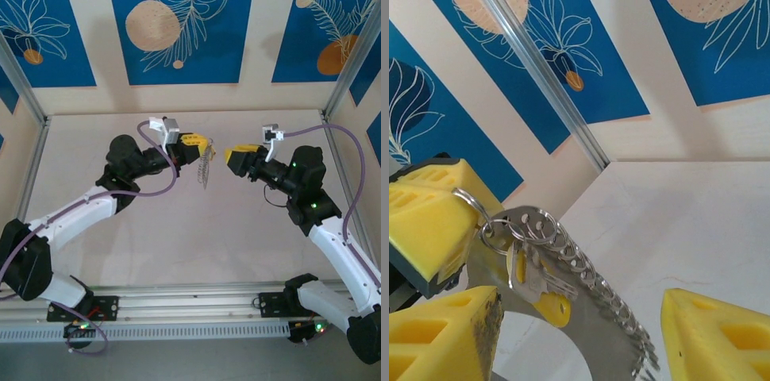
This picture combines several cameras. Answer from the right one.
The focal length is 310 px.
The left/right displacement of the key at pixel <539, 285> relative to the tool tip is 1.8 centimetres to the left.
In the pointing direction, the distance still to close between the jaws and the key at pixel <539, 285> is 3.1 centimetres.
